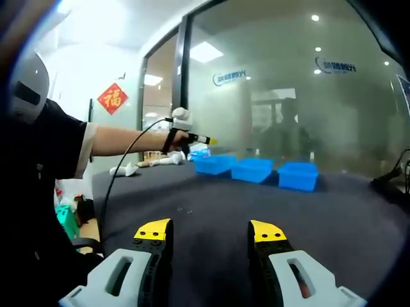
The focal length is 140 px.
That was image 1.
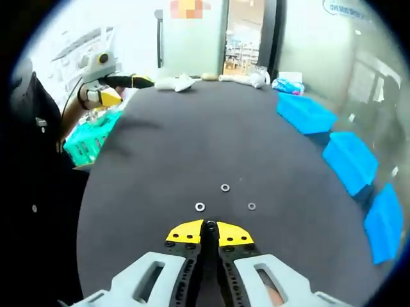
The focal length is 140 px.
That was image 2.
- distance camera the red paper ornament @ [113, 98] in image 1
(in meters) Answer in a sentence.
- By my estimate, the red paper ornament @ [113, 98] in image 1 is 1.292 metres from the camera.
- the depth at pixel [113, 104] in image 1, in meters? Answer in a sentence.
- The distance between the lens and pixel [113, 104] in image 1 is 1.318 metres.
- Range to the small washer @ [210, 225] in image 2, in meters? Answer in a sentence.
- The distance between the lens and the small washer @ [210, 225] in image 2 is 0.116 metres.
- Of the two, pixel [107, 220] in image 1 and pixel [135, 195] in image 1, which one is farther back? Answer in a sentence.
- Of pixel [107, 220] in image 1 and pixel [135, 195] in image 1, the more distant from the viewpoint is pixel [135, 195] in image 1.
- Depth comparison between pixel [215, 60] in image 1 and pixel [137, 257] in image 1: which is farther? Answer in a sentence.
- Checking pixel [215, 60] in image 1 against pixel [137, 257] in image 1, the farther from the camera turns out to be pixel [215, 60] in image 1.
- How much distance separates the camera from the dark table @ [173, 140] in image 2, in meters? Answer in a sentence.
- The dark table @ [173, 140] in image 2 has a depth from the camera of 0.209 metres.
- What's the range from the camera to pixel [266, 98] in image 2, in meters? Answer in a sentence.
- The depth of pixel [266, 98] in image 2 is 0.381 metres.
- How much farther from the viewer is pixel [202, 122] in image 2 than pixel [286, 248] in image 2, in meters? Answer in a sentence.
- How much farther pixel [202, 122] in image 2 is than pixel [286, 248] in image 2 from the camera: 0.148 metres.
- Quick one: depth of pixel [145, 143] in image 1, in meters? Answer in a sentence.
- The z-distance from the camera to pixel [145, 143] in image 1 is 0.367 metres.
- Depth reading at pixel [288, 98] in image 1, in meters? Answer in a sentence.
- From where the picture was taken, pixel [288, 98] in image 1 is about 0.529 metres away.
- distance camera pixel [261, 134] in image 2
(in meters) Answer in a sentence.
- The camera sees pixel [261, 134] in image 2 at a depth of 0.232 metres.
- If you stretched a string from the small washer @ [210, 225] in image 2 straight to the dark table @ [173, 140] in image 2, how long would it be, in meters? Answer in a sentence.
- The distance from the small washer @ [210, 225] in image 2 to the dark table @ [173, 140] in image 2 is 0.143 metres.
